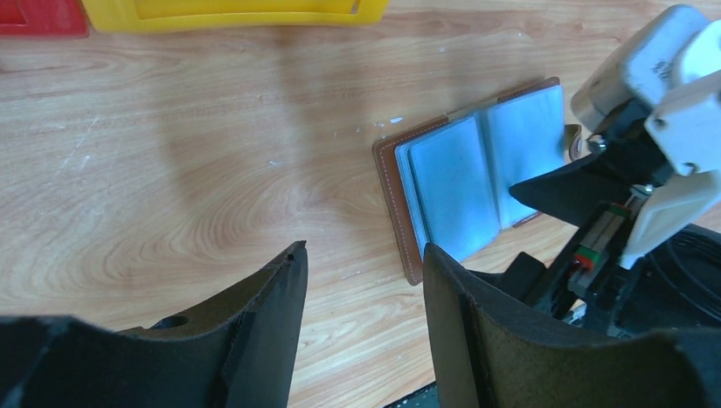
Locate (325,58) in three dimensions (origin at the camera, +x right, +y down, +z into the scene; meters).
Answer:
(-0.019, -0.079, 0.206)

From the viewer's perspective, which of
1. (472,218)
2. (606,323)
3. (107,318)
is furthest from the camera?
(472,218)

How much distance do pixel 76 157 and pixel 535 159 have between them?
28.0cm

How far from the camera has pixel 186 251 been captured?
0.197m

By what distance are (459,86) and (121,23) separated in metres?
0.190

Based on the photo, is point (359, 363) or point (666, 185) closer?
point (666, 185)

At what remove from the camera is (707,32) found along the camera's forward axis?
104 mm

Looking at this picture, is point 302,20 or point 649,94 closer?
point 649,94

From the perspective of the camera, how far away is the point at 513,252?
0.312 meters

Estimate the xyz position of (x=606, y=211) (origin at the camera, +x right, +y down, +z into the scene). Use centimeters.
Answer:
(9.7, 0.3, 14.6)

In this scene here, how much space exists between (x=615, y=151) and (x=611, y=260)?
0.047 m

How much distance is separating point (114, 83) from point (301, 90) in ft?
0.280

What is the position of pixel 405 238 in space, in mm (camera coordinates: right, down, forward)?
(30, 23, 251)

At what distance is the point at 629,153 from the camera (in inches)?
4.45

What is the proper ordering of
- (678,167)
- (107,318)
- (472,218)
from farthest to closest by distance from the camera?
(472,218) > (107,318) > (678,167)

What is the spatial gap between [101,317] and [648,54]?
0.804 feet

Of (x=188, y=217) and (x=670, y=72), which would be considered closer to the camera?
(x=670, y=72)

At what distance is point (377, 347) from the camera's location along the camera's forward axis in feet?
0.882

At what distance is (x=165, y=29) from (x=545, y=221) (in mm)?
304

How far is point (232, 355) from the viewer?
6.6cm

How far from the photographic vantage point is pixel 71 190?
6.65 inches

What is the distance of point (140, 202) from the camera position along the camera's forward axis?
18.2 cm

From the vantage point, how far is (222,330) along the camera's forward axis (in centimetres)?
6.6
